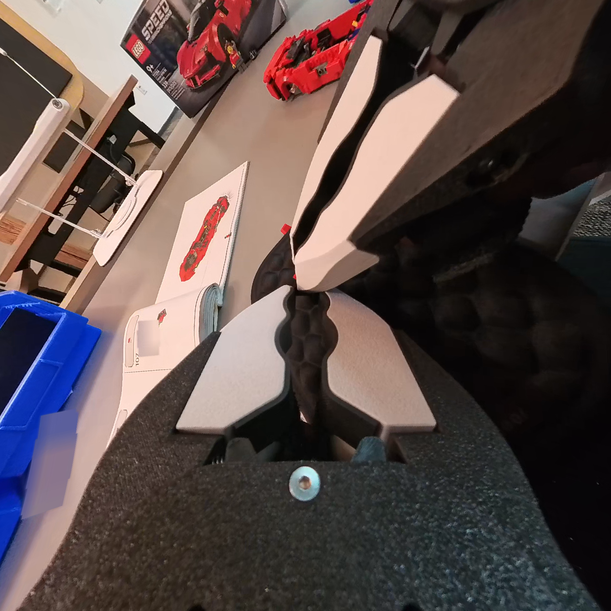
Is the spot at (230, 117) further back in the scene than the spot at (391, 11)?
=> Yes
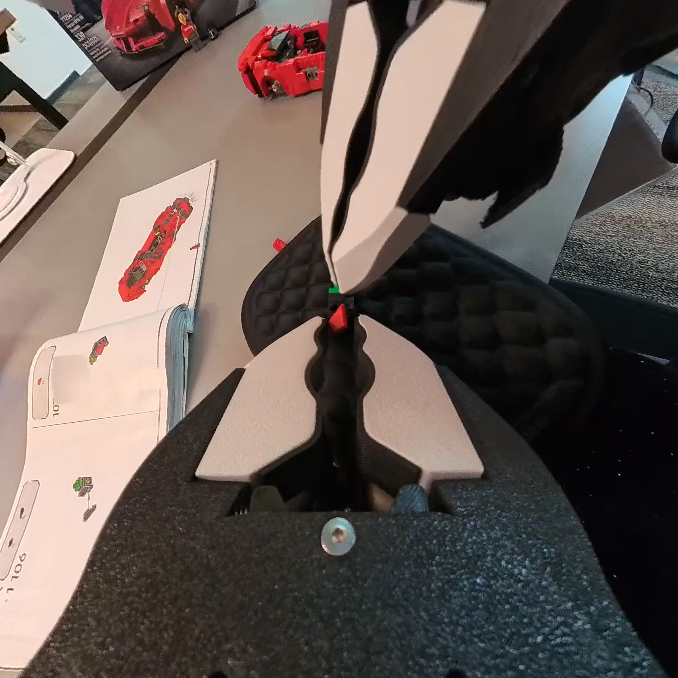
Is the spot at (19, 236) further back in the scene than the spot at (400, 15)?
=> Yes
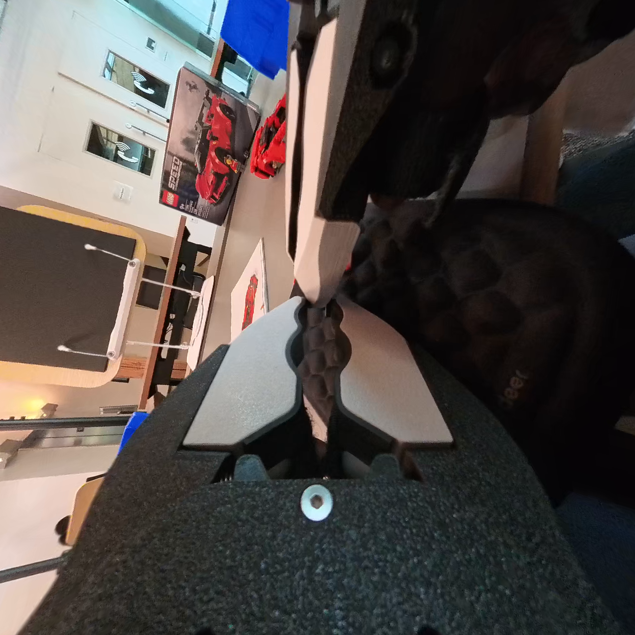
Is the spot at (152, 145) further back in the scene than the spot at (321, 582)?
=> Yes
